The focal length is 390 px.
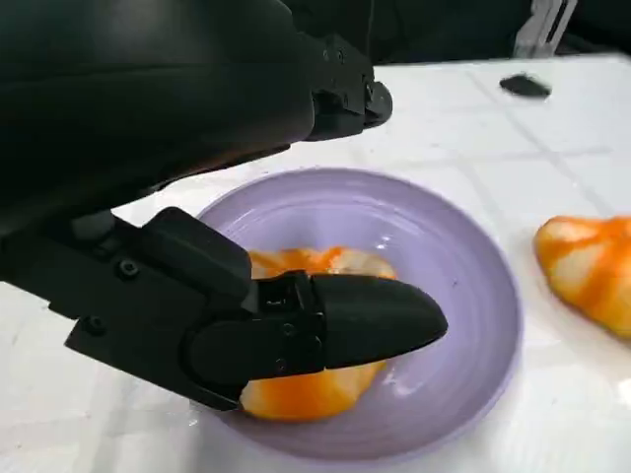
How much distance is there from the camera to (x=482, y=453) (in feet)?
0.595

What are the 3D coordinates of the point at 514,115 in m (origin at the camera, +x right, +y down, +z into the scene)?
(0.208, -0.132, 0.416)

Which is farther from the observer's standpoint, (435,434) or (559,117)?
(559,117)

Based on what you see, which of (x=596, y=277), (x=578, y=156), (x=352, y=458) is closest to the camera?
(x=352, y=458)

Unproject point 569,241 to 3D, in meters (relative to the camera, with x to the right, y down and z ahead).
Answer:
(0.156, 0.002, 0.241)

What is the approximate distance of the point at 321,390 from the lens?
0.570 feet

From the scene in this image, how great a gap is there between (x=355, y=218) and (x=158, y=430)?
0.582 feet

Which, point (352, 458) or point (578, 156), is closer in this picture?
point (352, 458)

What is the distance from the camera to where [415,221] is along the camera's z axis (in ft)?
0.902

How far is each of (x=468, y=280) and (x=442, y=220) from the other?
0.047m

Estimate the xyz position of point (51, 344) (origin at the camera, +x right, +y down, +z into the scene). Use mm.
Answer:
(-152, 61, 218)

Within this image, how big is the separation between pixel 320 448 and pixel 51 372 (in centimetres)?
15.0

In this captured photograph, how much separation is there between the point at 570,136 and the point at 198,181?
1.201ft

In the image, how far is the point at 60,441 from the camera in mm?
181

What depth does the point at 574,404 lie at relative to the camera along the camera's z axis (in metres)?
0.199

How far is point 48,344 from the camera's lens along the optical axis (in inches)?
8.56

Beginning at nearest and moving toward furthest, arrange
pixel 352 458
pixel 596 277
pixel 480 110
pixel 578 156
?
pixel 352 458, pixel 596 277, pixel 578 156, pixel 480 110

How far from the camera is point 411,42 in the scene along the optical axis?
65.7 cm

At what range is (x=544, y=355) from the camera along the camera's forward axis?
0.219 m

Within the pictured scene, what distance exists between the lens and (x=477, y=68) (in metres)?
0.501

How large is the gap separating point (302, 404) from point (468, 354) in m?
0.095

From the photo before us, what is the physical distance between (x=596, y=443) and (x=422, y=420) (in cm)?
8.7
